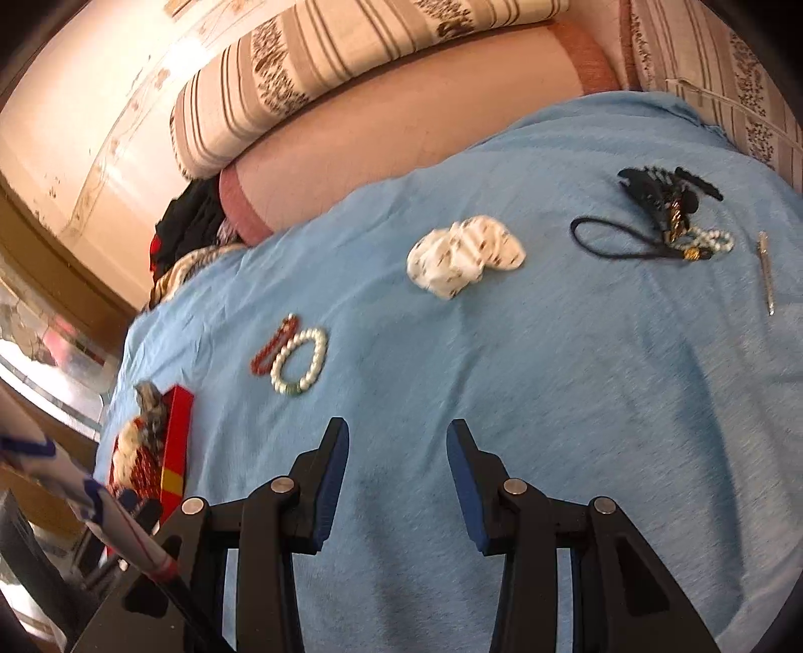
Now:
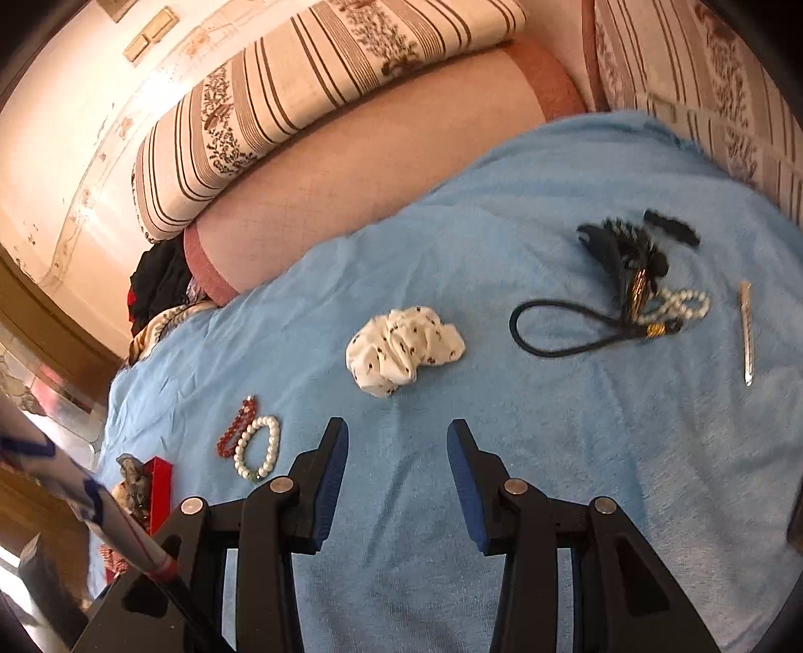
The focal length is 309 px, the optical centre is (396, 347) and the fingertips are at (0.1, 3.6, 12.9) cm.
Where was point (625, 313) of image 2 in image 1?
[664, 239]
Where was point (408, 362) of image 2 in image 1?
[478, 255]
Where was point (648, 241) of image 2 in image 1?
[680, 185]
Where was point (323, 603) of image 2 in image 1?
[371, 521]
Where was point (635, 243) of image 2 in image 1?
[669, 186]
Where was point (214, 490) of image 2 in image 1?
[244, 408]
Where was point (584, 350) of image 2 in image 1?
[636, 257]
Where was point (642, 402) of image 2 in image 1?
[688, 305]
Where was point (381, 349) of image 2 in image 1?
[451, 245]
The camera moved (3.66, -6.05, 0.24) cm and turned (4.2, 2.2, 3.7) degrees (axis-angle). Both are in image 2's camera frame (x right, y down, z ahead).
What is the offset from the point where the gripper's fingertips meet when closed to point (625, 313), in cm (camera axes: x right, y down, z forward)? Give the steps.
In image 1: (664, 239)
Lens distortion: too large to triangulate
Estimated depth: about 16.4 cm
Right of the camera: about 15.3 cm
Down from the camera: about -2.3 cm
Offset = (right, down, depth) - fingertips = (15.3, -2.3, 16.4) - (0.1, 3.6, 12.9) = (15.2, -5.9, 3.5) cm
Would the fingertips close on that exact spot? no
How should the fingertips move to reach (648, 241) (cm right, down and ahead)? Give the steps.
In image 1: (680, 185)
Lens distortion: too large to triangulate
Estimated depth: about 15.5 cm
Right of the camera: about 17.9 cm
Down from the camera: about -7.6 cm
Offset = (right, down, depth) - fingertips = (17.9, -7.6, 15.5) - (0.1, 3.6, 12.9) = (17.8, -11.2, 2.6) cm
Would the fingertips close on that exact spot? no
